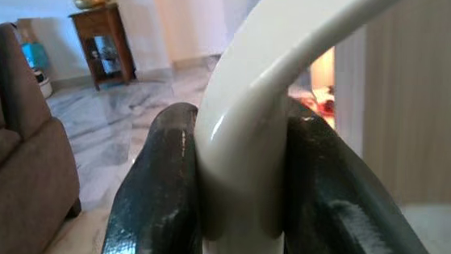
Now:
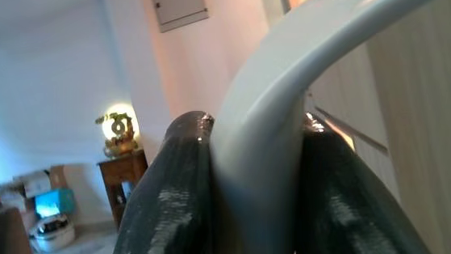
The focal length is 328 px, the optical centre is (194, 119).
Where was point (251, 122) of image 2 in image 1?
moved
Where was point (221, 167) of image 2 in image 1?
moved
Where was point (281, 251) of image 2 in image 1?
on the gripper
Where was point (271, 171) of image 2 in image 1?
on the gripper
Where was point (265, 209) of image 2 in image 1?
on the gripper
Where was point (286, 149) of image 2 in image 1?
on the gripper
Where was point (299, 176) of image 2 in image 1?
on the gripper
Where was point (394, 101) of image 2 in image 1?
out of view
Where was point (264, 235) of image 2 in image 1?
on the gripper
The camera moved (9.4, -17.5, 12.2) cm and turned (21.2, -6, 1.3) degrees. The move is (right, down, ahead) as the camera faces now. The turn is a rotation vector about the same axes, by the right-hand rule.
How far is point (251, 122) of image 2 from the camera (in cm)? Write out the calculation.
In image 1: it moved, so can't triangulate
Depth by eye ≈ 5.9 cm
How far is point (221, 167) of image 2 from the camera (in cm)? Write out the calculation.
In image 1: it moved, so can't triangulate
Depth by eye ≈ 6.5 cm
